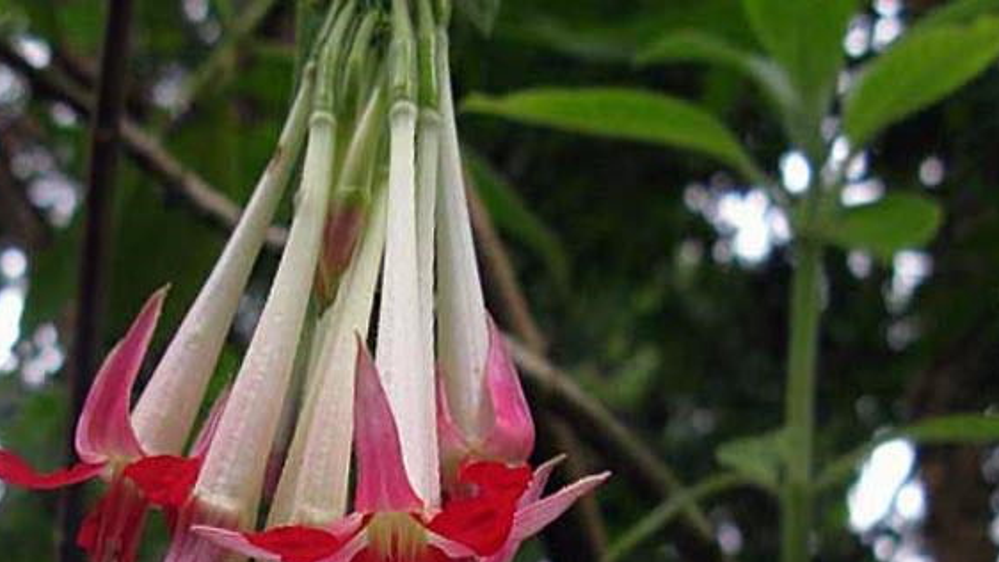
depth of the elongated floral tube near column 247, row 406
Give it in inches.
=> 10.3 in
Please report the distance between the lens and the green leaf near column 623, row 120. Give it in inches.
=> 14.0 in
Which of the spot at column 237, row 493 and the green stem near column 799, row 495 is at the front, depth-wise?
=> the spot at column 237, row 493
At what distance from the camera does the spot at column 127, row 424 appear? Give it in inches.
=> 10.2 in
Give me the range from the camera to the spot at column 191, row 374. Give it in inches.
=> 10.5 in
